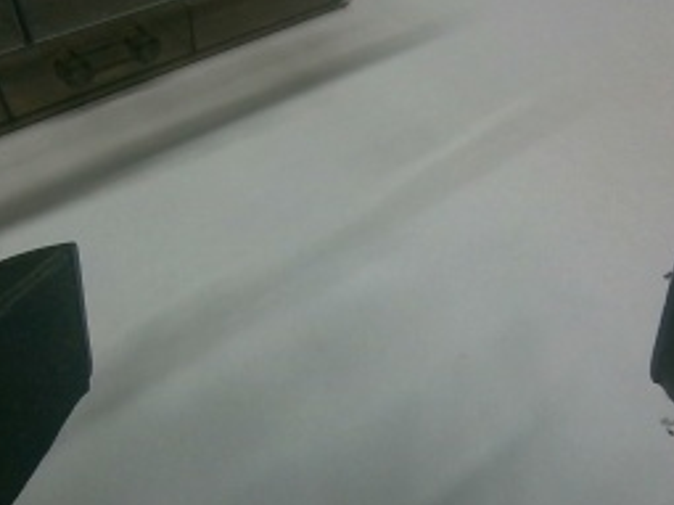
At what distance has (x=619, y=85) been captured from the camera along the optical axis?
24.1cm

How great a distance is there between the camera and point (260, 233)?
176 mm

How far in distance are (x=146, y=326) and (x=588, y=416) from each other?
0.386ft

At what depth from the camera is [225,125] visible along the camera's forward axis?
204mm

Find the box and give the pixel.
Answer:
[25, 38]

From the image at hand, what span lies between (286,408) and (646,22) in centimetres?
25.5

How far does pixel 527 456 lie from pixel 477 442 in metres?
0.012

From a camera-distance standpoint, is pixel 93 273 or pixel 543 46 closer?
pixel 93 273

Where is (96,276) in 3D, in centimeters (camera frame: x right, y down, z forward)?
(-6.8, 0.7, 16.1)

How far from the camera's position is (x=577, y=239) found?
18.6 cm

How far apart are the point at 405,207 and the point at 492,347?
0.054 meters

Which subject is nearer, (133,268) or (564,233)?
(133,268)

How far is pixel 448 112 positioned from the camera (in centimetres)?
22.0

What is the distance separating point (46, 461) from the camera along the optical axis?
0.129 meters

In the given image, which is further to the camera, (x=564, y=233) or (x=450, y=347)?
(x=564, y=233)

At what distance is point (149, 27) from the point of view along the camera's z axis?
0.201 meters

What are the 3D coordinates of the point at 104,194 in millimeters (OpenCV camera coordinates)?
(-74, -19, 180)

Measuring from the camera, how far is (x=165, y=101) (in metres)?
0.209
